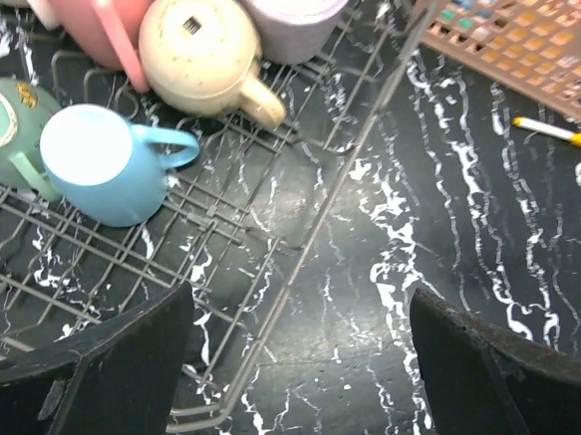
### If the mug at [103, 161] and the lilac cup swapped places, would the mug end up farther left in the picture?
no

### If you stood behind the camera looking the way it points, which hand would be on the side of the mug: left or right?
left

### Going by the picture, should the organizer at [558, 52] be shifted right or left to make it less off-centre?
left

